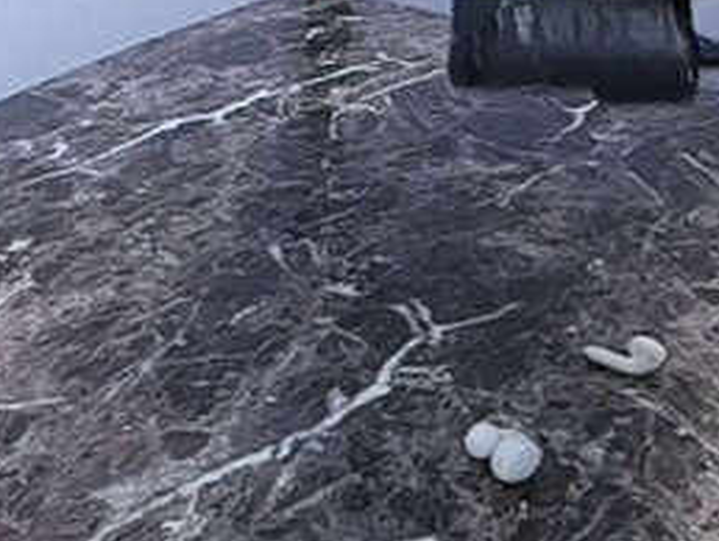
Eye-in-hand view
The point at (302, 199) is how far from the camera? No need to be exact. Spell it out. four hundred eighty-nine millimetres
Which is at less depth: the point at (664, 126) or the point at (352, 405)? the point at (352, 405)
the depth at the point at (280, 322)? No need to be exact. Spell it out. three hundred ninety-eight millimetres
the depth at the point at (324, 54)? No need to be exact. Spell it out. six hundred seventy-nine millimetres
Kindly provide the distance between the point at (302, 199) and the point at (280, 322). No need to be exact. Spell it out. one hundred eight millimetres
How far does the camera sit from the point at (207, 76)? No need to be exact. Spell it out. six hundred thirty-eight millimetres
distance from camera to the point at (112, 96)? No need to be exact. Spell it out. six hundred ten millimetres
